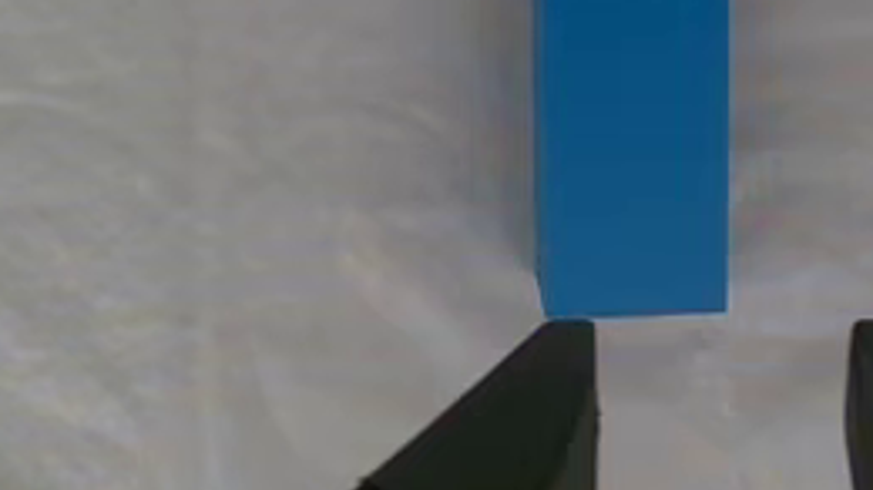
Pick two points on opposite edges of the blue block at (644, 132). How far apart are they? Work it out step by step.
Physical size ≈ 4.1 cm
Opposite edges: (535, 132), (726, 132)
Size in the image = 726 - 535 = 191 px
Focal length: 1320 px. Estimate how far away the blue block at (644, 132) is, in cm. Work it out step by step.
Depth = focal length × physical size / size in the image = 1320 × 4.1 / 191 = 28.3 cm
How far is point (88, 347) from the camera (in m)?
0.310
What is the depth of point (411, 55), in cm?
30.8
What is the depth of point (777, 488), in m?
0.332
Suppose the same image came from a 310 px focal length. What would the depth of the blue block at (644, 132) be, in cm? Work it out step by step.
Depth = focal length × physical size / size in the image = 310 × 4.1 / 191 = 6.7 cm
